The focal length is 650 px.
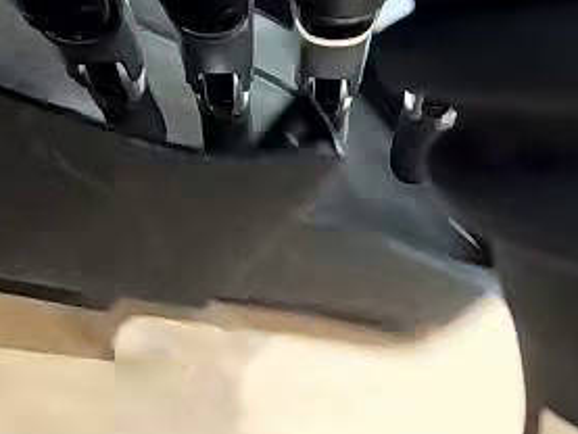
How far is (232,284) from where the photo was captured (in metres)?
0.218

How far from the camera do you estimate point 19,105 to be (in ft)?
0.457

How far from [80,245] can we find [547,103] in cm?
14.5

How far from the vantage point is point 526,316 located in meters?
0.074

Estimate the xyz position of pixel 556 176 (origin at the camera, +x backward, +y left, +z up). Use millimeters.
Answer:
(-62, -24, 3)

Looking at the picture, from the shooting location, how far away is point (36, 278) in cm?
18.6

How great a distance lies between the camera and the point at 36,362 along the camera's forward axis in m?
0.182

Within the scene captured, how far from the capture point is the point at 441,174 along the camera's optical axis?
2.93 inches

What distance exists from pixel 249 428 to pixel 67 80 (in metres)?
0.122

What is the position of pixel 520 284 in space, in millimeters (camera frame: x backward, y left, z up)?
(-71, -25, -7)

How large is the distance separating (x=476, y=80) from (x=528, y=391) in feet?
0.132

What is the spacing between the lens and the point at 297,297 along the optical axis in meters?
0.243

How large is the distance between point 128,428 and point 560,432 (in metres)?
0.143

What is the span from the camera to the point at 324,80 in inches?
6.71

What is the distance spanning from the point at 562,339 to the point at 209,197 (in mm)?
119

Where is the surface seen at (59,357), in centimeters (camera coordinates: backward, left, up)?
(-18.7, 6.8, -4.2)

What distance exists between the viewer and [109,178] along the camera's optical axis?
6.39 inches
